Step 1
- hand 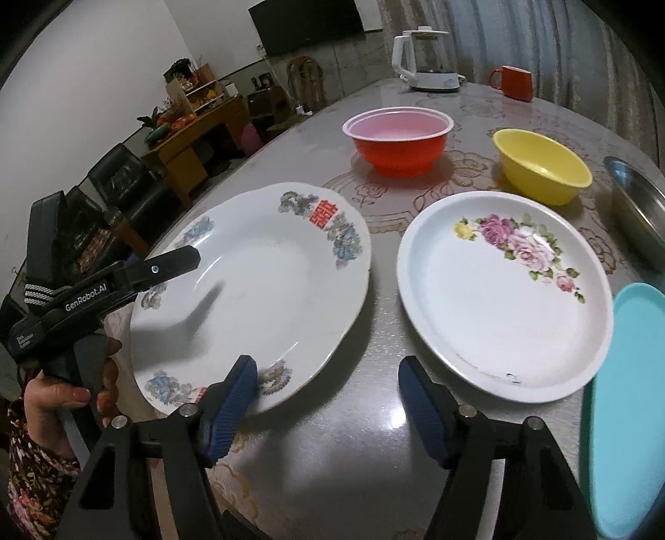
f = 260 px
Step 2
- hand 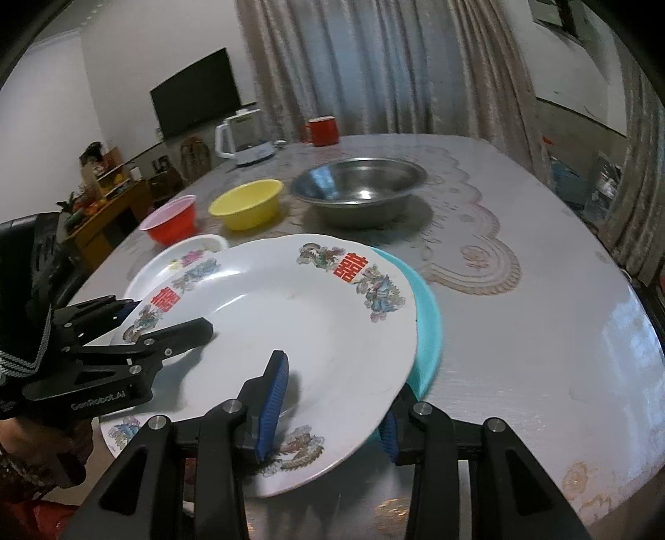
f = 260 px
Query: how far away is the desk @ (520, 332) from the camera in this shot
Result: 15.9cm.
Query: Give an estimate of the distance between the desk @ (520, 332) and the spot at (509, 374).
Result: 4.1cm.
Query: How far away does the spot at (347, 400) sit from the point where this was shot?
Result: 9.6cm.
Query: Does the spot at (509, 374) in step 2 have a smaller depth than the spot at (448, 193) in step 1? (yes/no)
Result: Yes.
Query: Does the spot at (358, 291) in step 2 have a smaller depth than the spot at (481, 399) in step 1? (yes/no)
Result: No.
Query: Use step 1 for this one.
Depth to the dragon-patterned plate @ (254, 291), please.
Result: 18.8cm.
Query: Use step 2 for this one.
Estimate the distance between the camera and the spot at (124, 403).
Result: 8.9cm.
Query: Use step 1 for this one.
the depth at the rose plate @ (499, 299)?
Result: 13.5cm.
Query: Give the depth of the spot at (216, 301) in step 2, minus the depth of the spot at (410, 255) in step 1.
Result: 4.0cm.
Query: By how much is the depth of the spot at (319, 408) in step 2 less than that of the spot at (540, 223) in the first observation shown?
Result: 4.0cm.
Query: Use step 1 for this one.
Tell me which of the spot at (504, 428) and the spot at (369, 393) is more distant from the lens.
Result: The spot at (369, 393).
